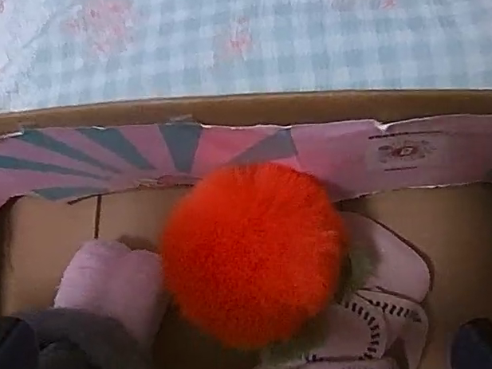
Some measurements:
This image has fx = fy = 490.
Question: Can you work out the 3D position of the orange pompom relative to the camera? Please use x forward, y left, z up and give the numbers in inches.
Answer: (6.7, -0.1, -0.9)

